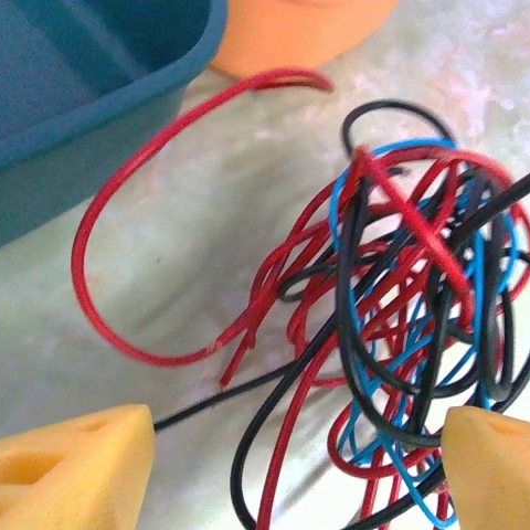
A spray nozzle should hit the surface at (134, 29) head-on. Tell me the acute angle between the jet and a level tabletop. 13°
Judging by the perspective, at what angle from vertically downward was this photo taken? 28°
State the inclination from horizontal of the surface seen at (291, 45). 80°
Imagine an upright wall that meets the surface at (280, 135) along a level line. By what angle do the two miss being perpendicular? 0°
